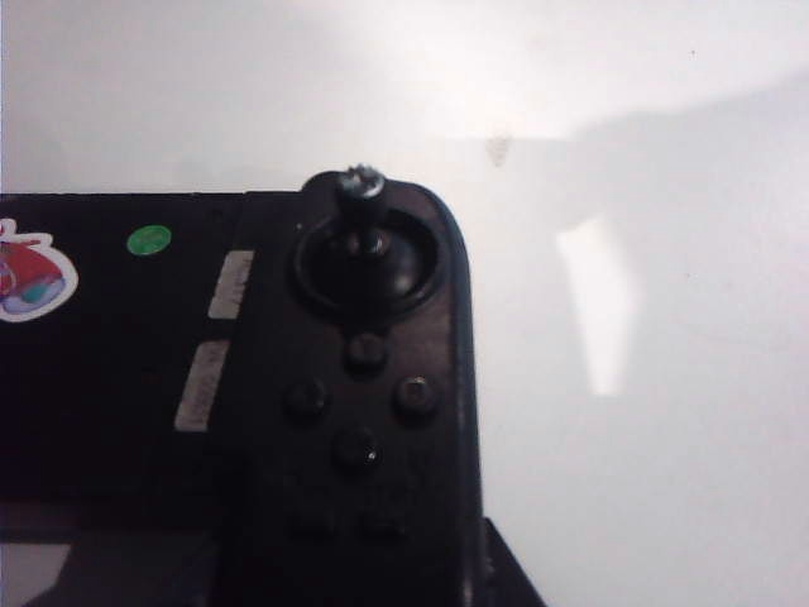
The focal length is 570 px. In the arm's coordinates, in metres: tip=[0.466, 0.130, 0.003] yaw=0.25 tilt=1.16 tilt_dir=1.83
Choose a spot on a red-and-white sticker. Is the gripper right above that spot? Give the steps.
Red-and-white sticker: pixel (38, 275)
Spot straight below the gripper: (358, 525)
Gap right in the image: about -0.073 m
Gap up in the image: about 0.052 m
Image right, in the arm's axes = (cos(yaw), sin(yaw)) = (cos(0.25), sin(0.25)) = (0.969, 0.247)
Image up, in the arm's axes = (-sin(yaw), cos(yaw)) = (-0.247, 0.969)
Move = gap right * image right + gap up * image up = -0.073 * (0.969, 0.247) + 0.052 * (-0.247, 0.969) = (-0.084, 0.032) m
New position = tip + move = (0.466, 0.130) + (-0.084, 0.032) = (0.382, 0.162) m
Length of the move = sqrt((-0.084)^2 + 0.032^2) = 0.090 m
Lined up (within 0.02 m)? 0.090 >= 0.02, so no
